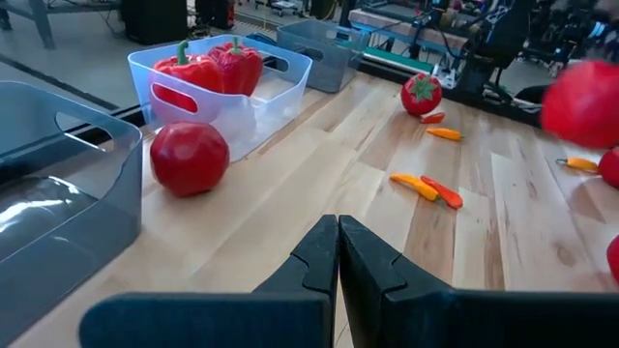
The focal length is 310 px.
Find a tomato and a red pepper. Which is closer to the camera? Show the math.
Tomato: pixel (190, 151), depth ~ 25.3 cm
Red pepper: pixel (237, 58), depth ~ 39.2 cm
Depths: 25.3 < 39.2
Answer: tomato
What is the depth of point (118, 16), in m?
3.486
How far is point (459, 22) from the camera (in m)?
1.657
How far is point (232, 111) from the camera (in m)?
0.290
